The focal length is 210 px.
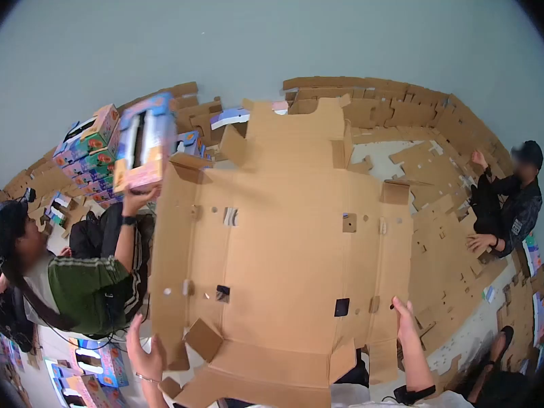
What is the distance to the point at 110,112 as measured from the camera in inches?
28.87

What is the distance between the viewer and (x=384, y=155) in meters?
1.256

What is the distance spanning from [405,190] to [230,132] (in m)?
0.464

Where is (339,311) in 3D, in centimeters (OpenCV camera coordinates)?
(13.7, 21.8, 36.7)

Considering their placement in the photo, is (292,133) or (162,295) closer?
(162,295)

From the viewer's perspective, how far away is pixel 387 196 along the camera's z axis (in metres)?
0.430

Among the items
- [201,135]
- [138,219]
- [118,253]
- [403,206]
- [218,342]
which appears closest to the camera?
[218,342]

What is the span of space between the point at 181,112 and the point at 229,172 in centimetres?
96.8

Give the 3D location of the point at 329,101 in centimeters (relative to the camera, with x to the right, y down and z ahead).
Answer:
(15.2, -27.0, 48.9)

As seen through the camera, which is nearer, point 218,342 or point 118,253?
point 218,342

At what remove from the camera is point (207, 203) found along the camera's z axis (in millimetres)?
461

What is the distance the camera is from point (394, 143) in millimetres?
1385

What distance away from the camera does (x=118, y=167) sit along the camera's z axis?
657 millimetres

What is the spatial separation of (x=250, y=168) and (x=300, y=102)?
96.1 centimetres

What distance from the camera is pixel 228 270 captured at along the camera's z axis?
428 mm

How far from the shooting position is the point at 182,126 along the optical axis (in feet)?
3.907

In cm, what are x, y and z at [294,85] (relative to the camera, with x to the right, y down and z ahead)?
(13.9, -71.8, 111.8)

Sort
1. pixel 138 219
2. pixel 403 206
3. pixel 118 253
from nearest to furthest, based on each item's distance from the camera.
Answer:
pixel 403 206, pixel 118 253, pixel 138 219

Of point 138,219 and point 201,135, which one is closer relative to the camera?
point 138,219

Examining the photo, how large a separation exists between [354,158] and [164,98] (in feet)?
3.699

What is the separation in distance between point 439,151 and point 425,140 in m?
0.166

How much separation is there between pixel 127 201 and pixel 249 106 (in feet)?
1.834

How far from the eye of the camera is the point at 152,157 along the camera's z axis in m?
0.643
